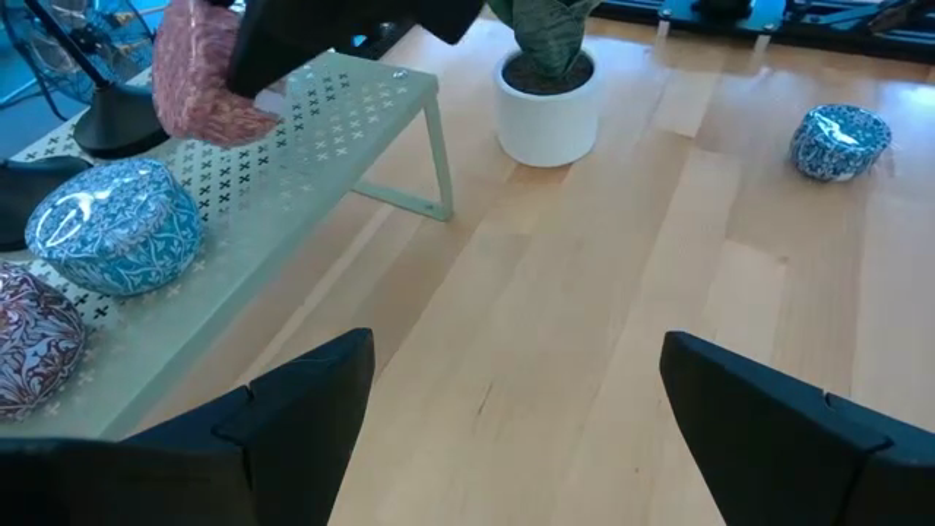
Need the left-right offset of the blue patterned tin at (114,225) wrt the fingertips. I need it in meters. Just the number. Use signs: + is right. -0.16
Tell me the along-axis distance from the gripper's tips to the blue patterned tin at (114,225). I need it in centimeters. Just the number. 9
